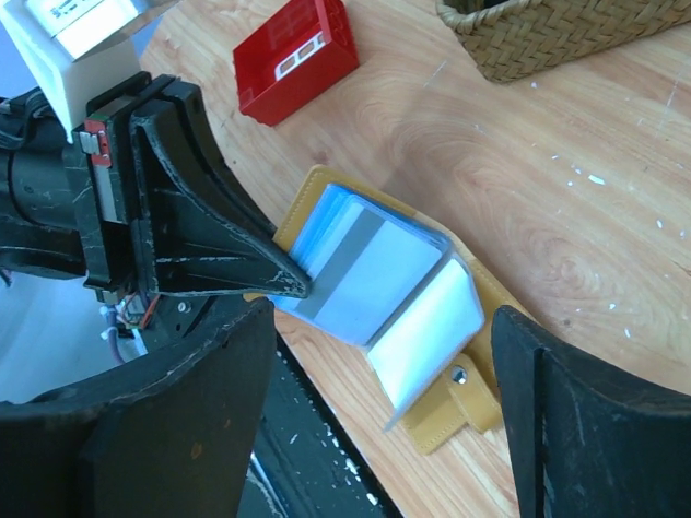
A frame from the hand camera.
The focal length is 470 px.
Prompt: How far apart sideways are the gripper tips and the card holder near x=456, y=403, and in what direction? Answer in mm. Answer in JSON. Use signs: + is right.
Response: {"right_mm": 36}

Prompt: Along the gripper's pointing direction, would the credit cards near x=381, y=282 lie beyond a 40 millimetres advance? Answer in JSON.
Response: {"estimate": true}

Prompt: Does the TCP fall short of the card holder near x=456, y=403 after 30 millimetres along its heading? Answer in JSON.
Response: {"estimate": false}

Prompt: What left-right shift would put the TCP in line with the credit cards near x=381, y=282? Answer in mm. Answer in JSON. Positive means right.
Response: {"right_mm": -5}

